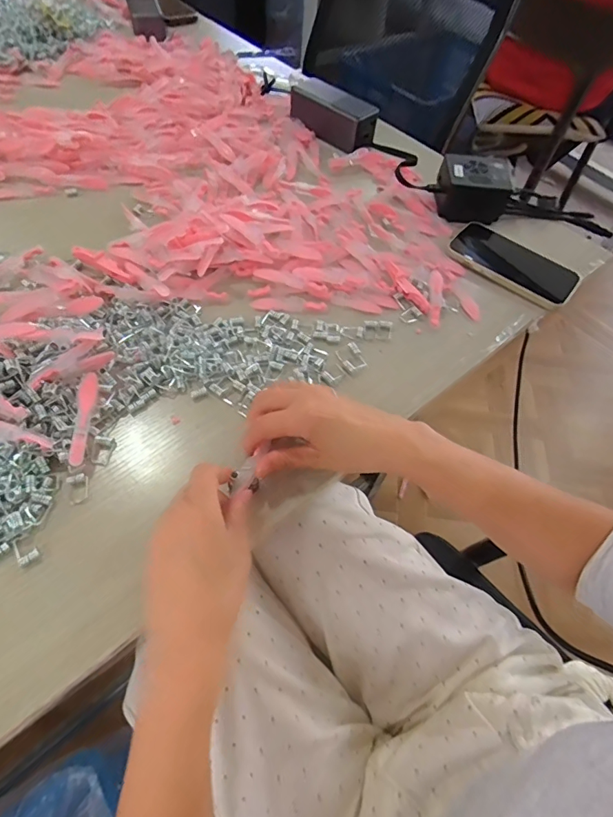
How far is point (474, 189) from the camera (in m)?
0.534
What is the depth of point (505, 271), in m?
0.510
